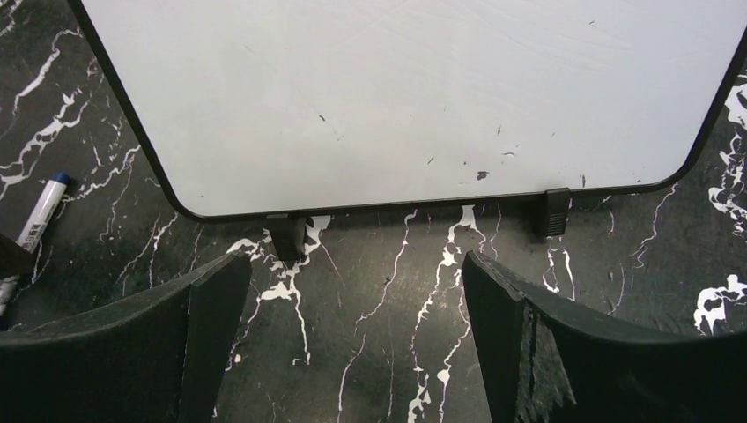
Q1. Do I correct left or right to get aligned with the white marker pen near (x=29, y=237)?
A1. left

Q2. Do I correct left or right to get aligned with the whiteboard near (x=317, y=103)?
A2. left

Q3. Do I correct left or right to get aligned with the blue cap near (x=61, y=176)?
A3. left

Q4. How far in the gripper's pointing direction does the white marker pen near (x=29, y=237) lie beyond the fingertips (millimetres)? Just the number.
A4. 74

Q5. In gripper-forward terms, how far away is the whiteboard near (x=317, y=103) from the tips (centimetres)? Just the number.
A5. 8.6

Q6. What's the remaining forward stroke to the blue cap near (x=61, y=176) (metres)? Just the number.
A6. 0.114

